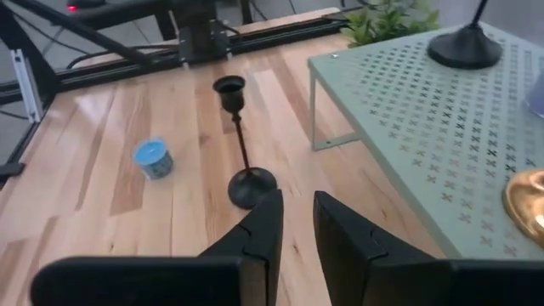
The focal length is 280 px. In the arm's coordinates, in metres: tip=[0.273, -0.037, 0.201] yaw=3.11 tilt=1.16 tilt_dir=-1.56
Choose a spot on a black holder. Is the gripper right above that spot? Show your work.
Black holder: at (463, 49)
Spot straight below the gripper: below the image
Gap right in the image: about 0.173 m
Gap up in the image: about 0.202 m
Image right, in the arm's axes = (cos(yaw), sin(yaw)) = (cos(3.11), sin(3.11)) = (-1.000, 0.032)
Image up, in the arm's axes = (-sin(yaw), cos(yaw)) = (-0.032, -1.000)
Move = gap right * image right + gap up * image up = 0.173 * (-1.000, 0.032) + 0.202 * (-0.032, -1.000) = (-0.179, -0.196) m
Goal = tip + move = (0.273, -0.037) + (-0.179, -0.196) = (0.094, -0.233) m
Length of the move = sqrt((-0.179)^2 + (-0.196)^2) = 0.265 m
Lined up (within 0.02 m)? 0.265 >= 0.02, so no
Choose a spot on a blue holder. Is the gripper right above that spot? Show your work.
Blue holder: at (151, 156)
Spot straight below the gripper: below the image
Gap right in the image: about -0.207 m
Gap up in the image: about 0.221 m
Image right, in the arm's axes = (cos(yaw), sin(yaw)) = (cos(3.11), sin(3.11)) = (-1.000, 0.032)
Image up, in the arm's axes = (-sin(yaw), cos(yaw)) = (-0.032, -1.000)
Move = gap right * image right + gap up * image up = -0.207 * (-1.000, 0.032) + 0.221 * (-0.032, -1.000) = (0.200, -0.228) m
Goal = tip + move = (0.273, -0.037) + (0.200, -0.228) = (0.473, -0.265) m
Length of the move = sqrt(0.200^2 + (-0.228)^2) = 0.303 m
Lined up (within 0.02 m)? 0.303 >= 0.02, so no
